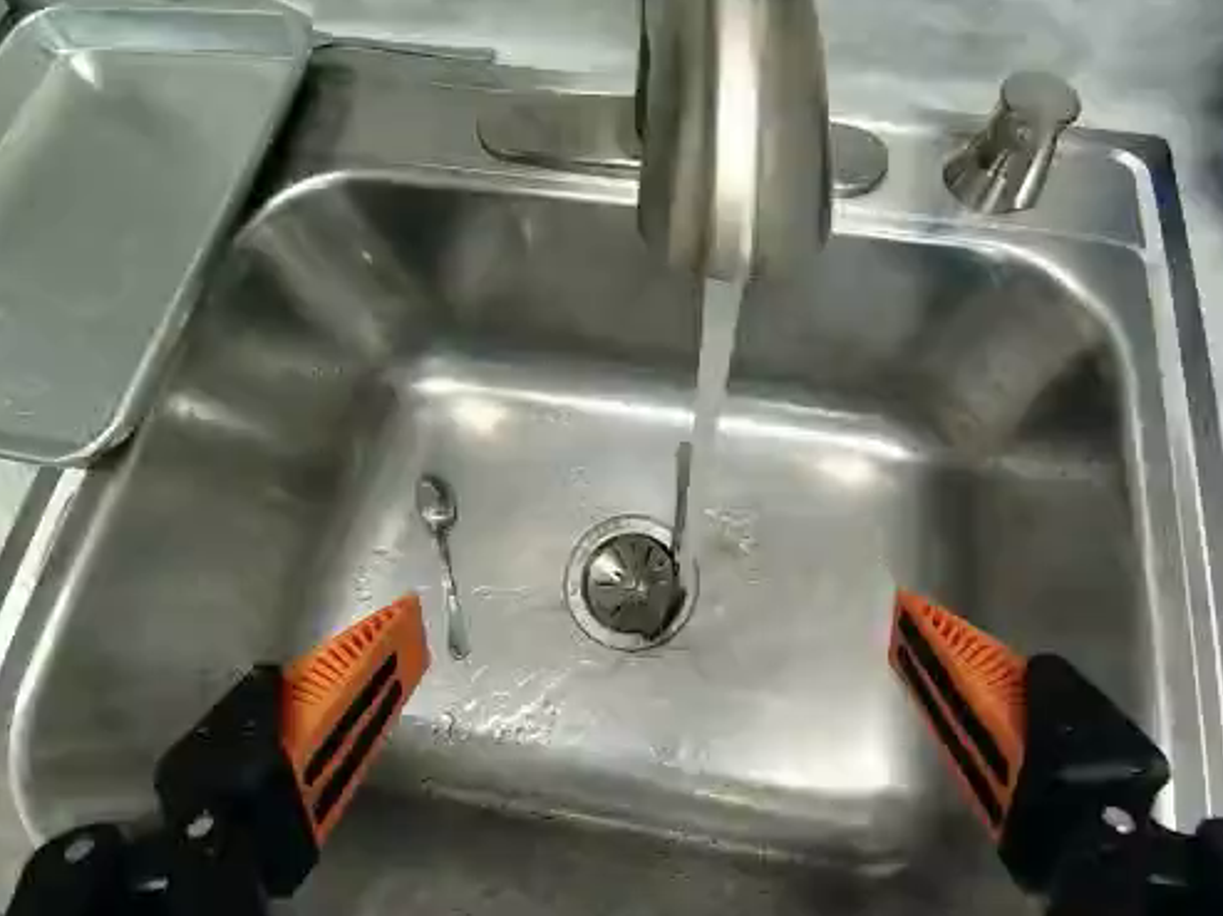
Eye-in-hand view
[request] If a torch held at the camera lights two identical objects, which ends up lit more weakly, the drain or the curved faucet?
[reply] The drain
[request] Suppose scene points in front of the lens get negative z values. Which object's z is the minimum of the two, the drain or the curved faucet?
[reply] The drain
